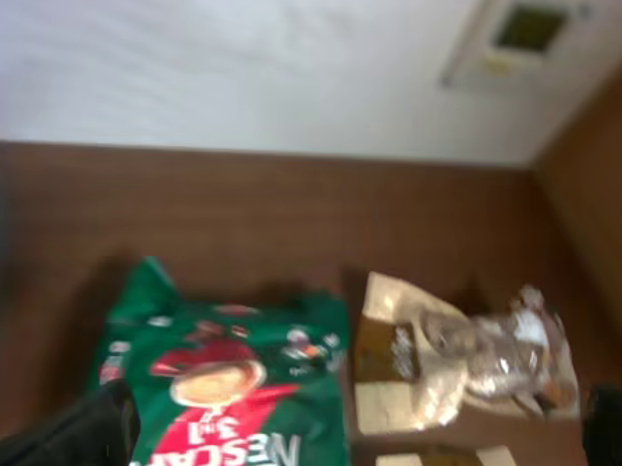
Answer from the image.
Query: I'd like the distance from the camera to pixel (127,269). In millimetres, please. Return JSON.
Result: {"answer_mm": 454}
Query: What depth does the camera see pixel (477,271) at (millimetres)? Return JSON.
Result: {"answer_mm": 544}
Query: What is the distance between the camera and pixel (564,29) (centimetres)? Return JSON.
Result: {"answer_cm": 47.8}
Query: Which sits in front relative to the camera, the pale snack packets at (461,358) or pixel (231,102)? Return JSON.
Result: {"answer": "pale snack packets at (461,358)"}
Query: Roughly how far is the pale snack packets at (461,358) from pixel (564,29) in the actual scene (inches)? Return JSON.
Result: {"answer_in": 15.0}
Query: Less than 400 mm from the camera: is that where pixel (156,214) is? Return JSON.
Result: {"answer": false}
